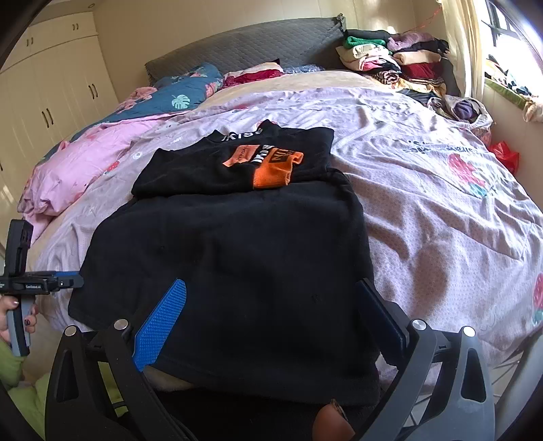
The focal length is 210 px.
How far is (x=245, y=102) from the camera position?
660mm

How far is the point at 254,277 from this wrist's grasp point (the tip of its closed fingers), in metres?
0.063

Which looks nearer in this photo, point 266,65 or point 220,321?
point 220,321

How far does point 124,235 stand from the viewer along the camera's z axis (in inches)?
10.45

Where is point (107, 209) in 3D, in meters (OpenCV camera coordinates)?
(-0.364, -0.030, 0.363)

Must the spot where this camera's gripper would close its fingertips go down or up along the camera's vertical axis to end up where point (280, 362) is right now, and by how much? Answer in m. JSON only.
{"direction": "down", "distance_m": 0.073}

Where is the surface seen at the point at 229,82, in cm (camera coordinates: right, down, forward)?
(-35.2, -120.6, 148.3)

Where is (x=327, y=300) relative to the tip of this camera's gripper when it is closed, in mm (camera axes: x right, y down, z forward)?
(47, 28, 31)

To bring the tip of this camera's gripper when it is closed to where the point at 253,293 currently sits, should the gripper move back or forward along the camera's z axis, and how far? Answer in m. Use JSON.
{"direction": "forward", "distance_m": 0.050}

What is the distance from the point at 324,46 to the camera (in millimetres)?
1409

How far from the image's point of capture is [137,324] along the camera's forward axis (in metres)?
0.066

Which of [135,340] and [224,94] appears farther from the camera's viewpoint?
[224,94]

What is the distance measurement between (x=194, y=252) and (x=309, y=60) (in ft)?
6.890

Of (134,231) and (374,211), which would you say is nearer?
(374,211)

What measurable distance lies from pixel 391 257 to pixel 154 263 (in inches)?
10.40

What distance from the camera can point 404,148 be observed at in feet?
1.009

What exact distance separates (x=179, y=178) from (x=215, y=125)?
0.330 m

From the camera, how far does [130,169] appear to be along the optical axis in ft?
1.601

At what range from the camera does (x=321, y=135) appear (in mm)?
347

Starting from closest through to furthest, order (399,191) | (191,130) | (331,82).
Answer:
(399,191) → (191,130) → (331,82)

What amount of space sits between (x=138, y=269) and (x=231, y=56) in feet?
7.126

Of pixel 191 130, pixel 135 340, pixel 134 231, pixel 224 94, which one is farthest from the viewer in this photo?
pixel 224 94

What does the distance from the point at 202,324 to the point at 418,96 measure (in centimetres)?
189.4

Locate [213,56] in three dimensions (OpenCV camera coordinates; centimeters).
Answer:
(-56.5, -168.1, 154.9)

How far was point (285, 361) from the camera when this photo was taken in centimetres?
13.6

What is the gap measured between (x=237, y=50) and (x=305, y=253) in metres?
2.206

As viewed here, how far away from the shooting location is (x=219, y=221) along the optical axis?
0.235 metres
